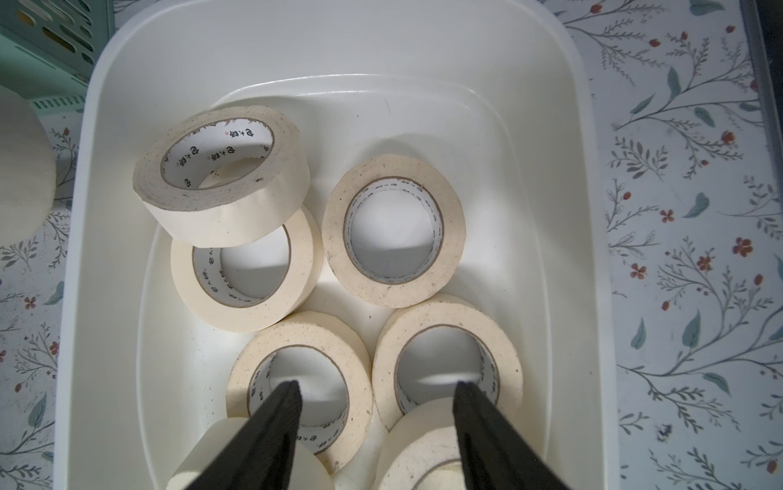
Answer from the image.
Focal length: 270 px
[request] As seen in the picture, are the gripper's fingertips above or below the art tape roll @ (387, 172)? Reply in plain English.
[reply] The gripper's fingertips appear below the art tape roll @ (387, 172) in the picture.
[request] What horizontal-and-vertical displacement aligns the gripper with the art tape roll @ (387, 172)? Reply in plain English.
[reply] 0.3 centimeters to the right and 3.3 centimeters up to line up with the art tape roll @ (387, 172).
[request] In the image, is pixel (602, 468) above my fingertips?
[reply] No.
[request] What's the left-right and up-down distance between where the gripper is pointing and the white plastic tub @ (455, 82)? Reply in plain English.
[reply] Shift it 6.9 centimeters to the right and 9.7 centimeters up.
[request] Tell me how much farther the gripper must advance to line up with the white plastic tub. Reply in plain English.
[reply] Roughly 24.1 centimeters.
